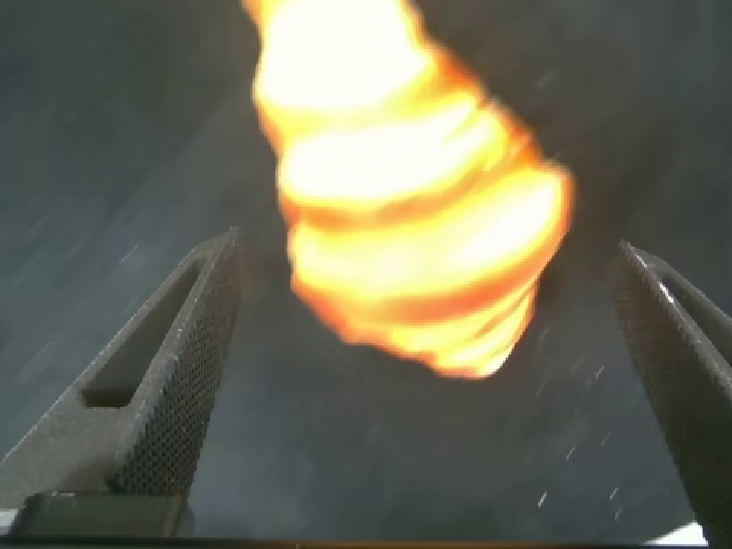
Query: Of the surface at (x=465, y=470) and the croissant seen at (x=401, y=182), which sits deeper in the scene?
Result: The surface at (x=465, y=470).
Query: Of the surface at (x=661, y=449) and the surface at (x=348, y=109), which sits deeper in the scene?
Result: The surface at (x=661, y=449).
Query: Of the surface at (x=102, y=266) and the surface at (x=209, y=22), which sits deeper in the scene?
Result: The surface at (x=102, y=266).
Query: Of the surface at (x=162, y=333) and the surface at (x=502, y=212), which sits deeper in the scene?
Result: The surface at (x=502, y=212).
Query: If I drew a straight line from the croissant seen at (x=401, y=182) to the surface at (x=661, y=449), how long would it be?
Result: 22.4 cm.
Query: What is the distance between the surface at (x=465, y=470) and the surface at (x=348, y=109), measured point to point?
Result: 19.7 cm.
